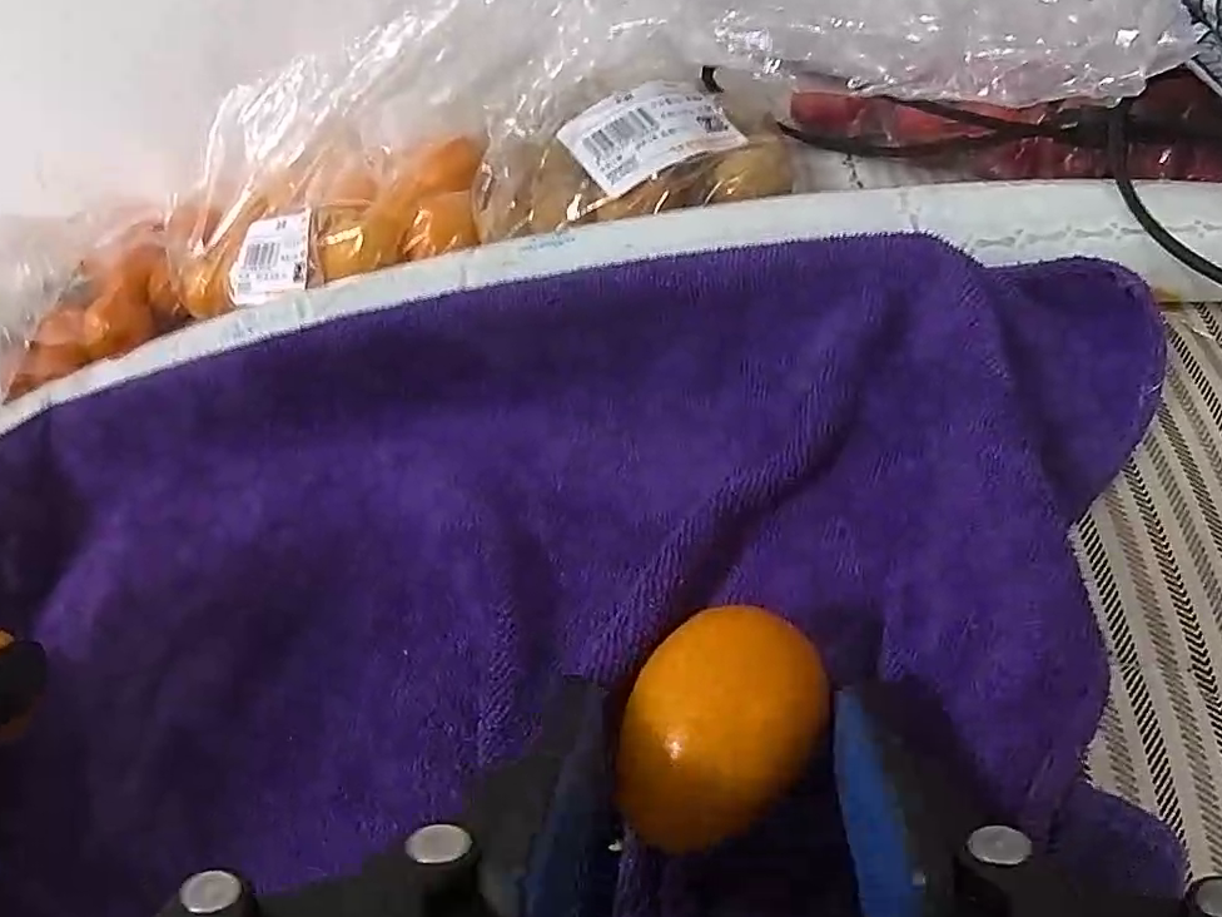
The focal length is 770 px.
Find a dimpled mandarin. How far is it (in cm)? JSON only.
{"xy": [726, 710], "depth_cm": 11.2}
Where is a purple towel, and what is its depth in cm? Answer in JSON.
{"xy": [309, 569], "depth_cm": 18.2}
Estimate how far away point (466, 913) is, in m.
0.07
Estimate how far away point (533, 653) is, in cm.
15.3
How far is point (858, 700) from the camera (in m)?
0.11
